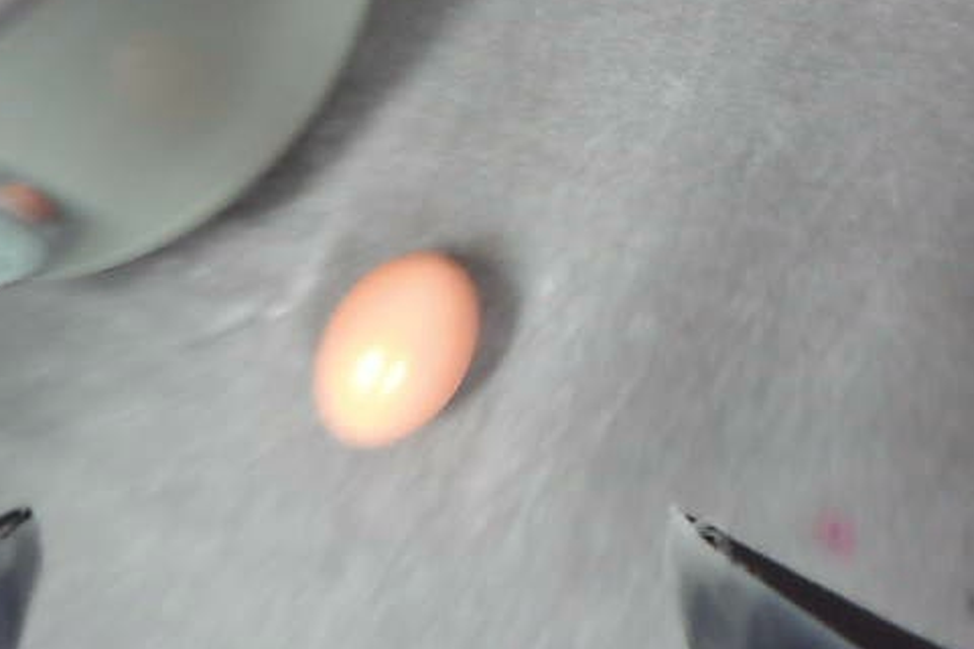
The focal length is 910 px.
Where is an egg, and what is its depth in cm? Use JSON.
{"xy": [398, 347], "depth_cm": 26.0}
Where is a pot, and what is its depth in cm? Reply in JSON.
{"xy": [177, 100], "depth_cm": 24.1}
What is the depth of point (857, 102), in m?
0.28
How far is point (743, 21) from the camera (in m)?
0.29
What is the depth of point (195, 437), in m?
0.30
